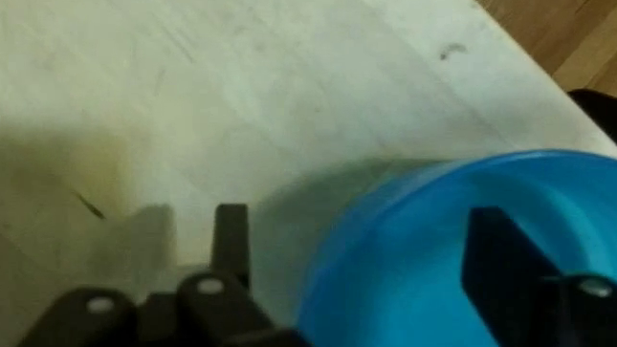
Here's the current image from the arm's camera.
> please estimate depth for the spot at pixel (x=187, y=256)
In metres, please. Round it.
Maybe 0.21 m.
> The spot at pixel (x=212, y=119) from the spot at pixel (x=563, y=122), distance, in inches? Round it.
Roughly 4 in in a straight line.
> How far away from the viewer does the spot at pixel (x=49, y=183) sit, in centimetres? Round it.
Depth: 19 cm.
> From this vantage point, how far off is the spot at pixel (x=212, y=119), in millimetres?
About 200 mm from the camera.
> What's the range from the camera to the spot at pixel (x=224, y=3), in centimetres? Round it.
It's roughly 19 cm from the lens.
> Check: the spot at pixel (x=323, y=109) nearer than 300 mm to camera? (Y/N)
Y
